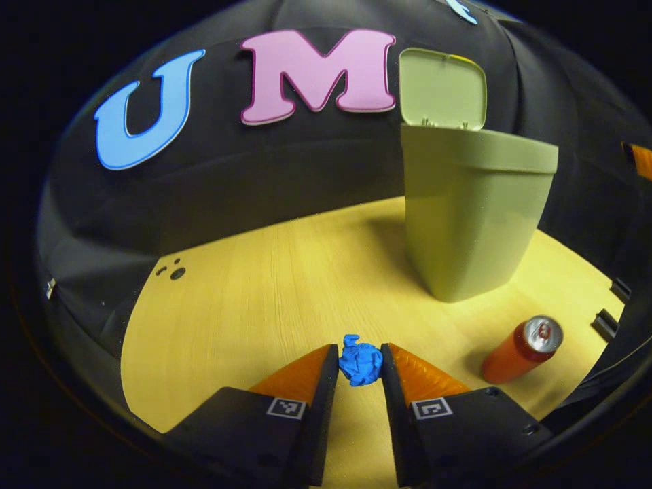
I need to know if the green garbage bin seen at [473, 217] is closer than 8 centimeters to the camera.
No
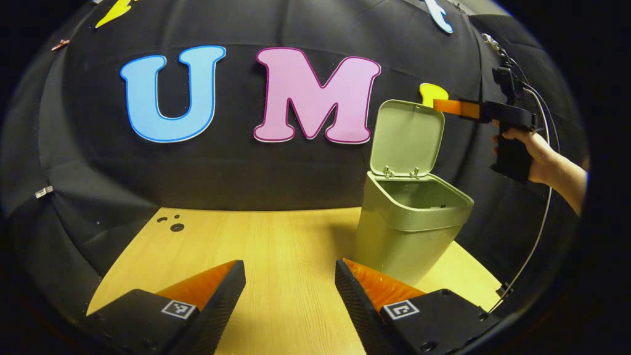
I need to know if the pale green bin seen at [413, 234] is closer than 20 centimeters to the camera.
No
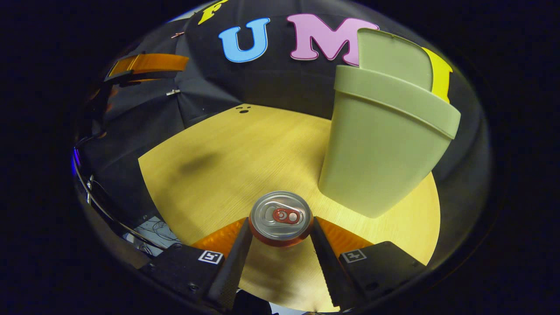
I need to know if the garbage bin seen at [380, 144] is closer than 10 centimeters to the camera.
No
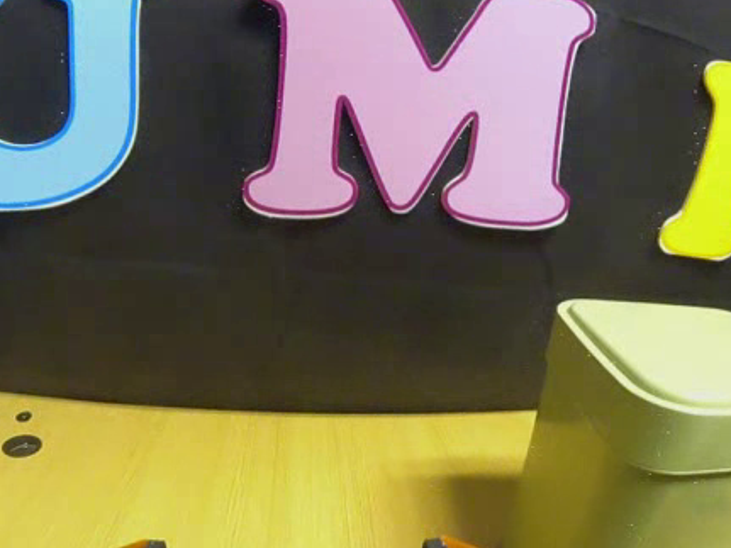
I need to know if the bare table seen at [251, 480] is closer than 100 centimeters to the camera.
Yes
